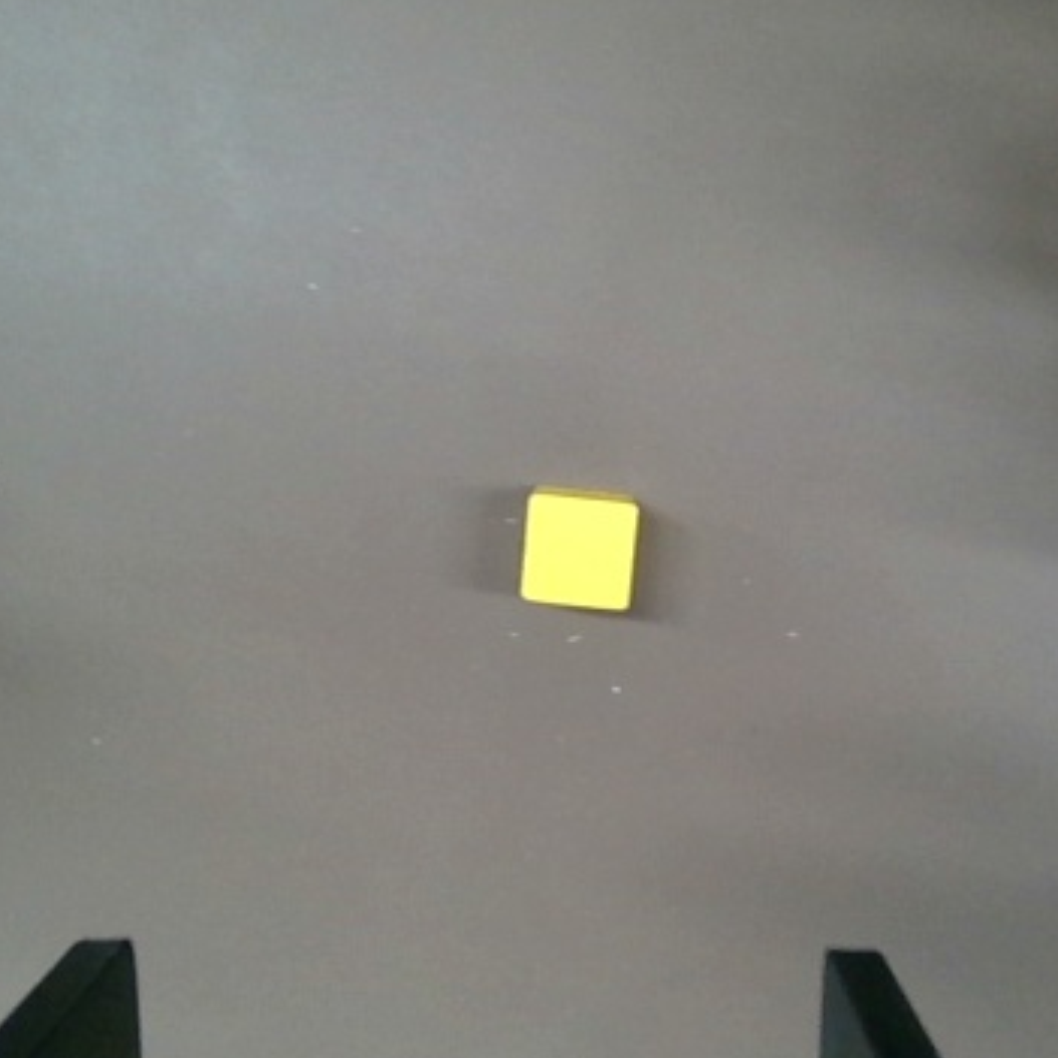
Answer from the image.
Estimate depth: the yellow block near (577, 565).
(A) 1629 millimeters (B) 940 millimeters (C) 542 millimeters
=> (C) 542 millimeters
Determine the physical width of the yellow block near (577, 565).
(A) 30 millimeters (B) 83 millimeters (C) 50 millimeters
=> (C) 50 millimeters
